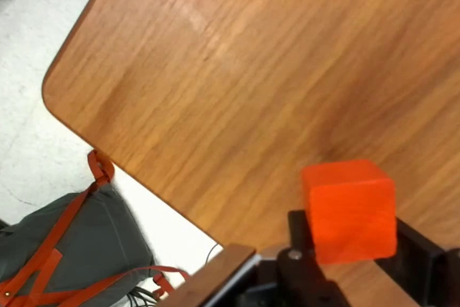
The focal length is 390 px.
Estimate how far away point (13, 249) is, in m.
0.788
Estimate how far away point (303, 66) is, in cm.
17.7
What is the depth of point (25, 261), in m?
0.792
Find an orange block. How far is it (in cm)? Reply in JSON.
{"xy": [349, 189], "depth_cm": 13.7}
